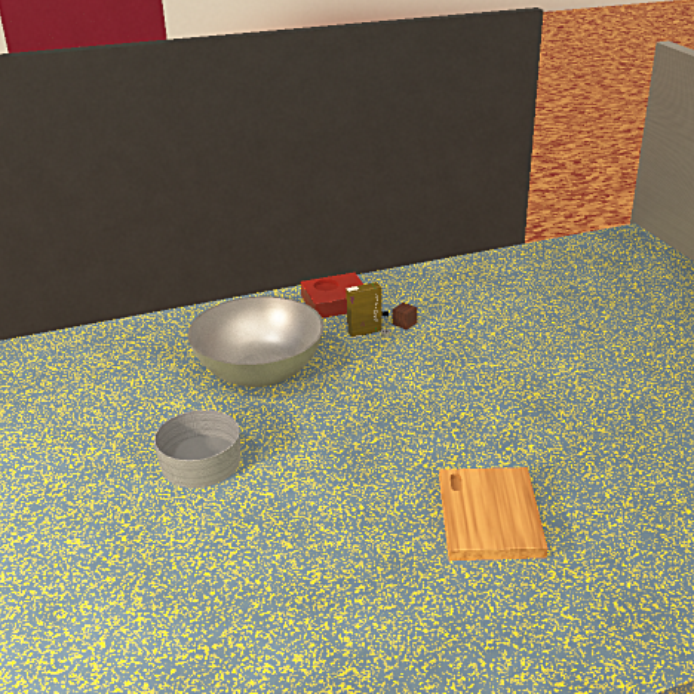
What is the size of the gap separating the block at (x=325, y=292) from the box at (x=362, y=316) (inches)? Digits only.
1.6
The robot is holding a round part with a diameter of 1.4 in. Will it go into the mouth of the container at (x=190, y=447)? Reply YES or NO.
YES
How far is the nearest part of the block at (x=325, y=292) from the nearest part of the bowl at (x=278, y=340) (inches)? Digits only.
2.2
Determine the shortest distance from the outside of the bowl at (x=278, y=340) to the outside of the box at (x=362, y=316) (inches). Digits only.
1.8
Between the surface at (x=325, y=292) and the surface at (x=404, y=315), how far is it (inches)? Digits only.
4.2
